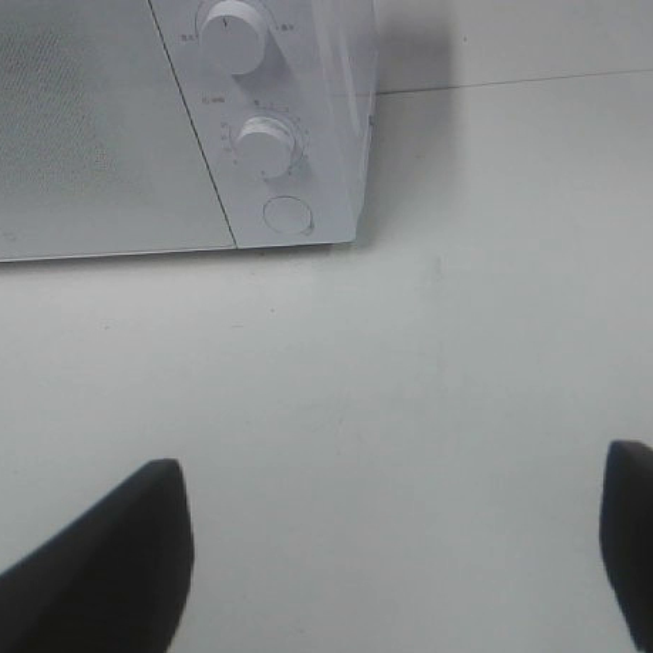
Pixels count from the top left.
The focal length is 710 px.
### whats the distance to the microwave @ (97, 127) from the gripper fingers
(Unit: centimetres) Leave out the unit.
41.6

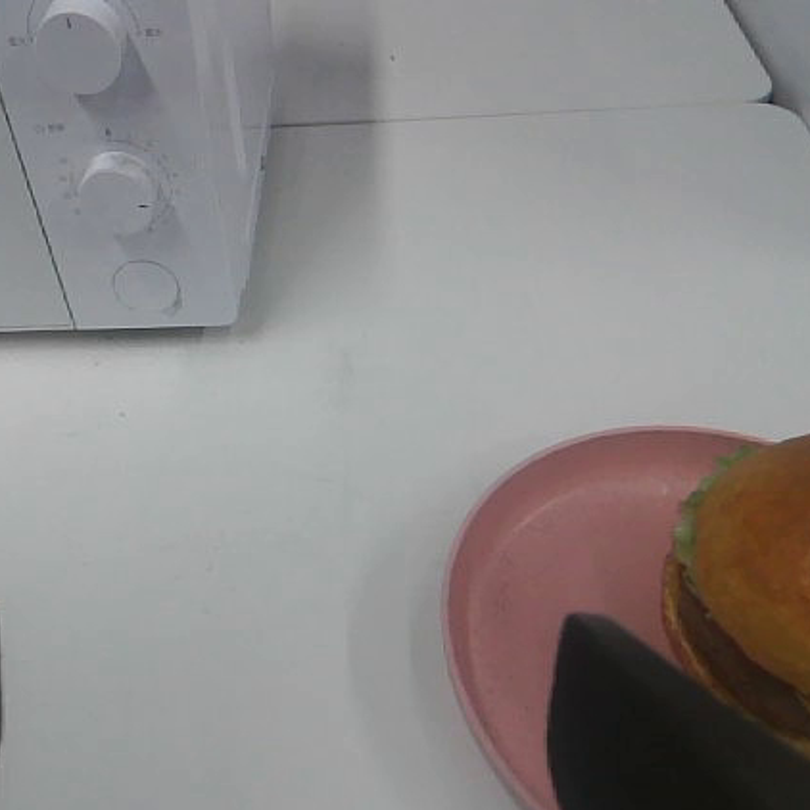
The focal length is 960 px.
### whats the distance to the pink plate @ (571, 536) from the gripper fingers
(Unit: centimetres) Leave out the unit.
32.1

